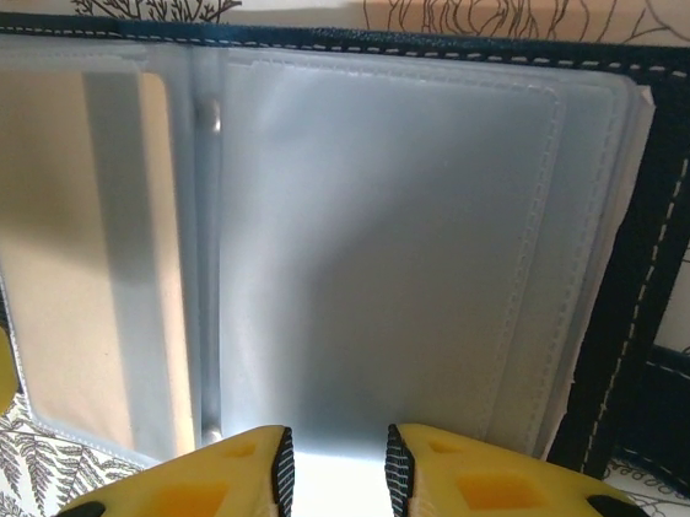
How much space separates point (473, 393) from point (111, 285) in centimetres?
7.4

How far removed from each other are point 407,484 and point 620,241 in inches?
2.02

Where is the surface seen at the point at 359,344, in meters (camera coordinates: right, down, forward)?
(0.002, 0.015, 0.085)

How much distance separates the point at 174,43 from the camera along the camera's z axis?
8.4 cm

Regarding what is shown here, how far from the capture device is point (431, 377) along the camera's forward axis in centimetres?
8.2

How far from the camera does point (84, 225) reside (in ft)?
0.314

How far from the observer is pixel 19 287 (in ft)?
0.355

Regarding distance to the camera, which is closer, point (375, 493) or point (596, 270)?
point (596, 270)

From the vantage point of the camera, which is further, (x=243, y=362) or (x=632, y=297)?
(x=243, y=362)

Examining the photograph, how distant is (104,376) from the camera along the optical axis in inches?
4.22

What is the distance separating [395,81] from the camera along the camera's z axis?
0.071 metres

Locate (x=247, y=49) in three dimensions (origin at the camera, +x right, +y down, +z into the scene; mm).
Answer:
(-16, -35, 80)

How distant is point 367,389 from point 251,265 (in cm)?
3.1

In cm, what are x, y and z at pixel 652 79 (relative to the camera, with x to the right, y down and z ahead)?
(4.0, -2.4, 6.3)

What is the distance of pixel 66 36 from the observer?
9.8cm

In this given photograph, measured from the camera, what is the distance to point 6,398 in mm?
80

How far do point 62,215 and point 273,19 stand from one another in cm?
5.8

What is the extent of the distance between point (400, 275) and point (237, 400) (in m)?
0.045

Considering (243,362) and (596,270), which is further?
(243,362)

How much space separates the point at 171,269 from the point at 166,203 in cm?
1.3

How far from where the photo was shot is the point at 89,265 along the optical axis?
99 mm
